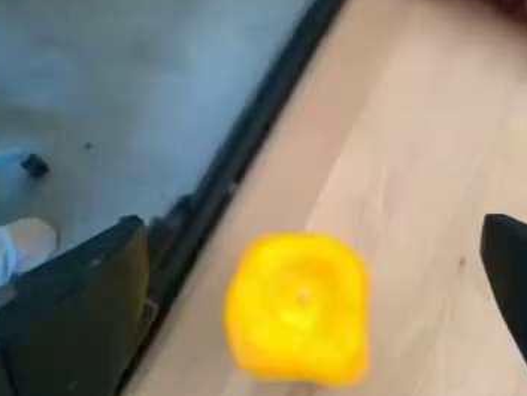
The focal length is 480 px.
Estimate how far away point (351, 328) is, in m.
0.21
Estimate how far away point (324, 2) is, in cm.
38.5
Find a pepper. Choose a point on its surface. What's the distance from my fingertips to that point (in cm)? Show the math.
Where the fingertips would meet: at (311, 242), depth ≈ 10.9 cm
Pepper: at (299, 308), depth ≈ 21.6 cm
Ahead = object depth - fingertip depth = 21.6 - 10.9 = 10.7 cm
Right of the fingertips ≈ 0.5 cm
Down from the fingertips ≈ 4.8 cm
Distance = √(ahead² + right² + down²) = √(10.7² + 0.5² + 4.8²) = 11.7 cm
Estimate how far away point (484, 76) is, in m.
0.34
